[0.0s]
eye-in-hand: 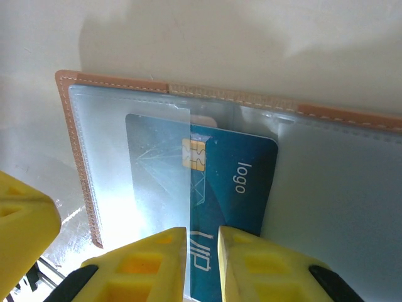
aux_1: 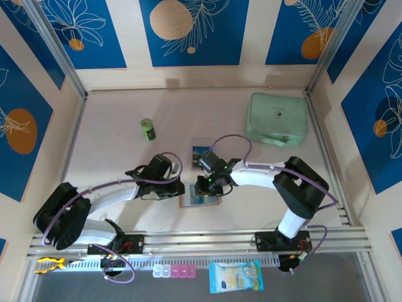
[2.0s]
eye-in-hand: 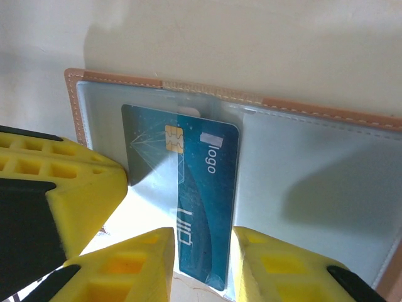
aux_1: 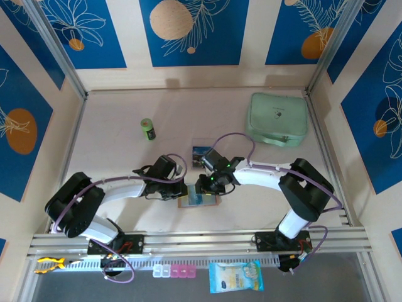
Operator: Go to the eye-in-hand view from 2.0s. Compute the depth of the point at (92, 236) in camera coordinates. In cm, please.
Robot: 10.7
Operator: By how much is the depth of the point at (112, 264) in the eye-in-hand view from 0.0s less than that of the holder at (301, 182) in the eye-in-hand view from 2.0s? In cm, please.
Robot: 2.1
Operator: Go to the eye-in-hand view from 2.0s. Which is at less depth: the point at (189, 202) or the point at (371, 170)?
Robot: point at (371, 170)
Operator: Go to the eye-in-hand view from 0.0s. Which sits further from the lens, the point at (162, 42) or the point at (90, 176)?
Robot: point at (90, 176)
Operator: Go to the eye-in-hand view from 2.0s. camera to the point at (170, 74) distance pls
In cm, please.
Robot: 9.8
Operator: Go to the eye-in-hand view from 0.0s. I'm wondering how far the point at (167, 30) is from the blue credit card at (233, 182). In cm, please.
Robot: 5.4
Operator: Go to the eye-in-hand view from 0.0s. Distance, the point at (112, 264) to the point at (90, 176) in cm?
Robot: 7.9
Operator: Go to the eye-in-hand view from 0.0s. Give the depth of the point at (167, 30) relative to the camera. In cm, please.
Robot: 8.0
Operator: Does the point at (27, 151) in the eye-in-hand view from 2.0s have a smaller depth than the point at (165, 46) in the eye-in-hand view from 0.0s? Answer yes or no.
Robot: No
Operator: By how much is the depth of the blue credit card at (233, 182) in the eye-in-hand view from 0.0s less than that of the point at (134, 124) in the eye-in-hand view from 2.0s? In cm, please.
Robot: 3.1
